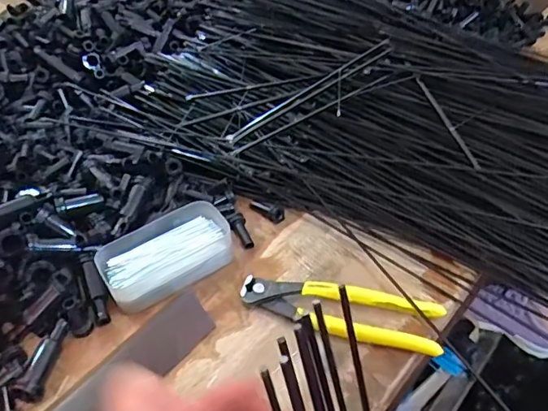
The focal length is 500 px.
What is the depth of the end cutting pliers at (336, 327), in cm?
42.4
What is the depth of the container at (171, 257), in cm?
46.6
